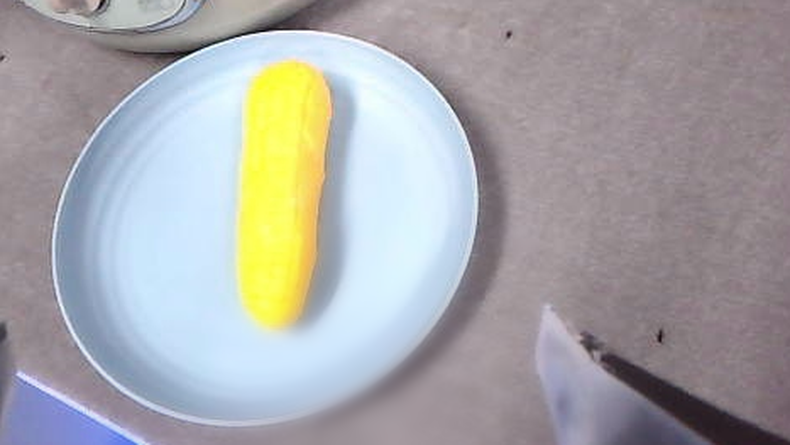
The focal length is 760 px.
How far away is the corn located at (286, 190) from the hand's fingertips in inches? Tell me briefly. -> I estimate 8.2 inches.
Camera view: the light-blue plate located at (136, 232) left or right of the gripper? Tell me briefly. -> Hmm, left.
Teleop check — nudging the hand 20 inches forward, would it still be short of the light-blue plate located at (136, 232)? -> no
